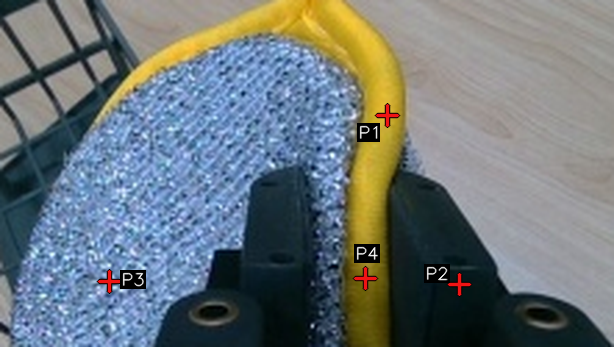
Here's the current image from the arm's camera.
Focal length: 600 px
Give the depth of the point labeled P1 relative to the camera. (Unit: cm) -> 10.5 centimetres
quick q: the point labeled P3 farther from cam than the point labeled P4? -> Yes
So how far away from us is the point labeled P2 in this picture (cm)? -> 7.6 centimetres
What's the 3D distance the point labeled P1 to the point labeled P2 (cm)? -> 3.8 centimetres
